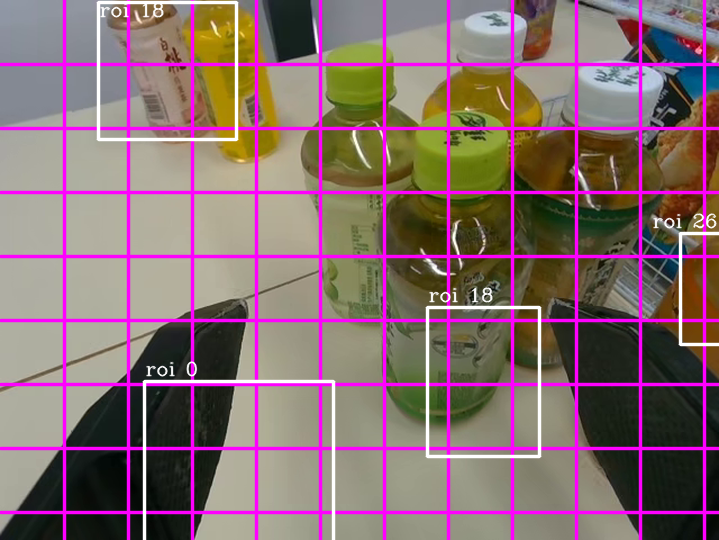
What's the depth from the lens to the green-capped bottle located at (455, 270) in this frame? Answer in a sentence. Judging by eye, the green-capped bottle located at (455, 270) is 16 cm from the camera.
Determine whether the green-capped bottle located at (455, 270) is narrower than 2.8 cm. no
